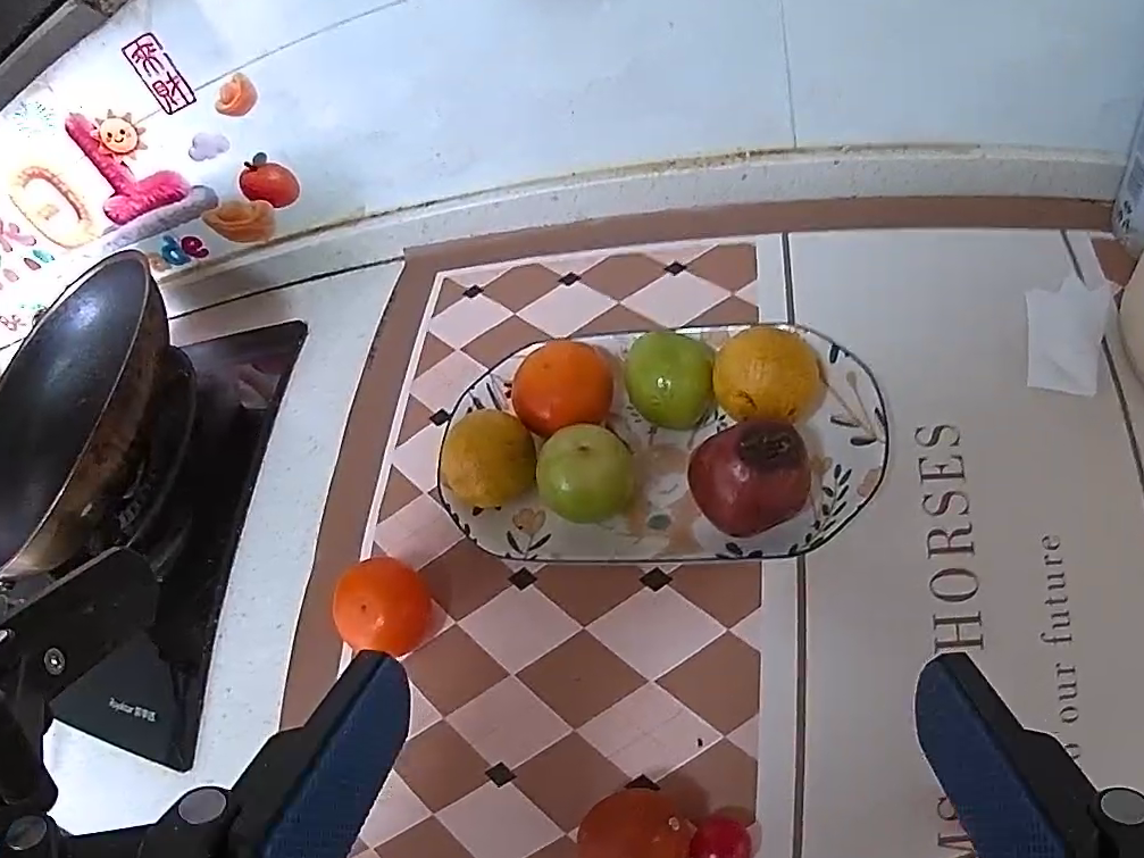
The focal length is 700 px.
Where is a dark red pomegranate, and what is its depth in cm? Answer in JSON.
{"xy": [746, 477], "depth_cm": 35.1}
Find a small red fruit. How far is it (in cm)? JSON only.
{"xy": [721, 847], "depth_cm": 30.8}
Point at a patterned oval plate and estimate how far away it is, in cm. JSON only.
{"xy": [858, 481], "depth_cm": 38.7}
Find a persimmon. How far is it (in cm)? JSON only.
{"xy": [633, 841], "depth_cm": 29.5}
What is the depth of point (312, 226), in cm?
57.1
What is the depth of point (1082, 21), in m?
0.34
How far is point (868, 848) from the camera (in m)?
0.31
